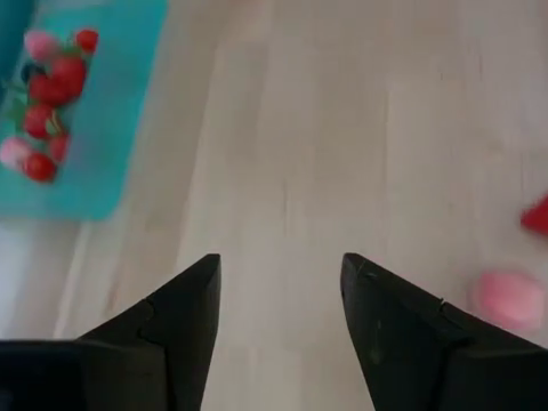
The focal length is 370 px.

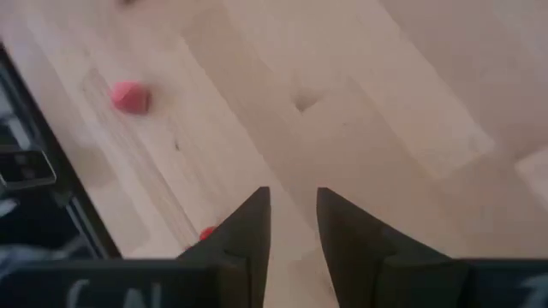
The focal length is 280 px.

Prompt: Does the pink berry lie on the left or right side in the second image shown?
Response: Left.

